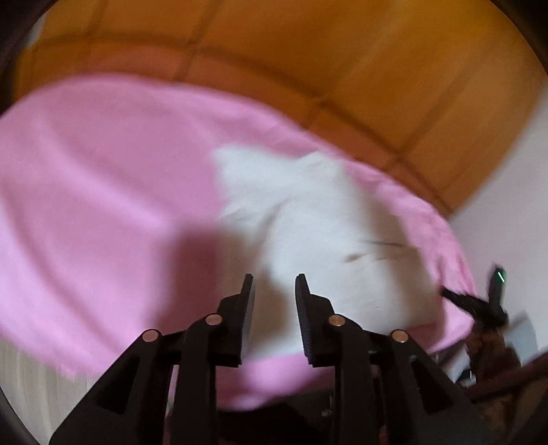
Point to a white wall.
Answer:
(506,205)

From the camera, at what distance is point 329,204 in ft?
1.110

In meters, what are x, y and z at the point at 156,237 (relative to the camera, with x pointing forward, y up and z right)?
(0.197, -0.009, -0.122)

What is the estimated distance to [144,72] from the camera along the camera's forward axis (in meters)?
0.353

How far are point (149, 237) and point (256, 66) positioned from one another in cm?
46.8

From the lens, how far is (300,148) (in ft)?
1.687

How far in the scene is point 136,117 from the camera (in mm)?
282

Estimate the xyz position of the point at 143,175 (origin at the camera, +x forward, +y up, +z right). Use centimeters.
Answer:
(23.2, 6.9, -16.9)

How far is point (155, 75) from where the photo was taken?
37.2cm

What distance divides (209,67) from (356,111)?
1.391 feet

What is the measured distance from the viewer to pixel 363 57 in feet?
1.241

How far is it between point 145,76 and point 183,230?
479mm

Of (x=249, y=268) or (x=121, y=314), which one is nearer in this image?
(x=121, y=314)

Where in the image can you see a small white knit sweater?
[322,233]

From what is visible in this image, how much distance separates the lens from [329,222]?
1.035ft

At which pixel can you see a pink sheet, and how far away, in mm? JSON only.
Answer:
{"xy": [102, 191], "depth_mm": 186}

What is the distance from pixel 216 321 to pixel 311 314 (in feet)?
0.132

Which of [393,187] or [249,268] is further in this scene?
[393,187]

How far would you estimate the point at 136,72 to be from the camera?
0.344m

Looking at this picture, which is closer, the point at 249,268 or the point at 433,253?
the point at 249,268
